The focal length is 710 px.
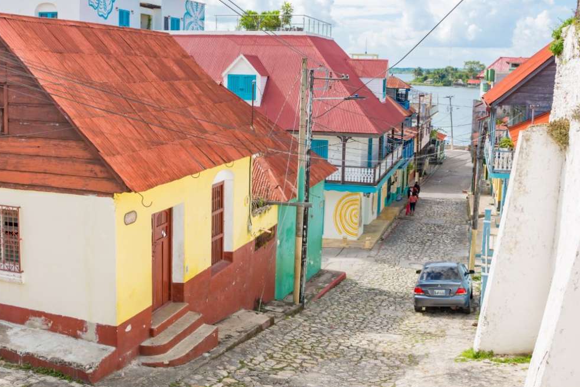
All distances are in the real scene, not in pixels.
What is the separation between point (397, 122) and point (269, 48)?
7.03m

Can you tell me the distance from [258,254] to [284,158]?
3544 mm

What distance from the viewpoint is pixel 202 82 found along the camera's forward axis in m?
16.2

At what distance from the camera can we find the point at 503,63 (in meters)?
58.3

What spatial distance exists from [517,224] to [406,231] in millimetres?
19991

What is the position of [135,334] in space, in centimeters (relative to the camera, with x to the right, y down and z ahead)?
(-244, 222, 1109)

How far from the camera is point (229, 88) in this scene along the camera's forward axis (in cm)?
2997

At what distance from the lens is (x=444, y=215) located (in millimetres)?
34586

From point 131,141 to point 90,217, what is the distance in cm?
146

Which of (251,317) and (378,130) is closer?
(251,317)

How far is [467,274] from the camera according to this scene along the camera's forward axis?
19.0 meters

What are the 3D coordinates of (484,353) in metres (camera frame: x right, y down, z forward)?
(3.18, 2.62, 11.88)

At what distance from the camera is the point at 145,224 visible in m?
11.0

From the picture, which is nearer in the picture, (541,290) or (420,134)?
(541,290)

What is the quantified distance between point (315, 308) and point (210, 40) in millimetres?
17997

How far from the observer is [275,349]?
13.4m

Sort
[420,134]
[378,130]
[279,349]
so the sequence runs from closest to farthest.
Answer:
1. [279,349]
2. [378,130]
3. [420,134]

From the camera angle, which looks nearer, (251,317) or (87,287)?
(87,287)

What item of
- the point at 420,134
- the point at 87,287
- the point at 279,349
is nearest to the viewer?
the point at 87,287

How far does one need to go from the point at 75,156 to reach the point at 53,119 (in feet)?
2.39

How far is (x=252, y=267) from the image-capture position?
639 inches

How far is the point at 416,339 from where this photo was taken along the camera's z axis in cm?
1496

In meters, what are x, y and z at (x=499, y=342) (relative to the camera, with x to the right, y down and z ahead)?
(3.39, 2.41, 11.77)
